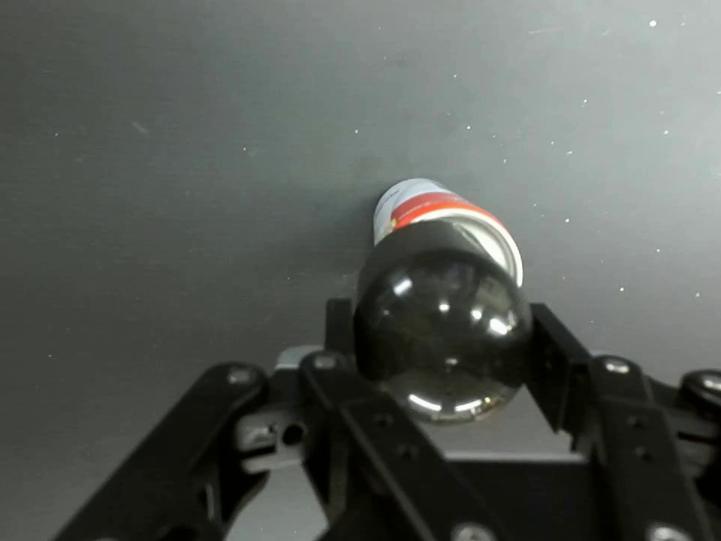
pixel (619,101) camera distance: 32.1 centimetres.
range to pixel (73,70): 31.9 centimetres.
distance camera to pixel (541,225): 33.9 centimetres.
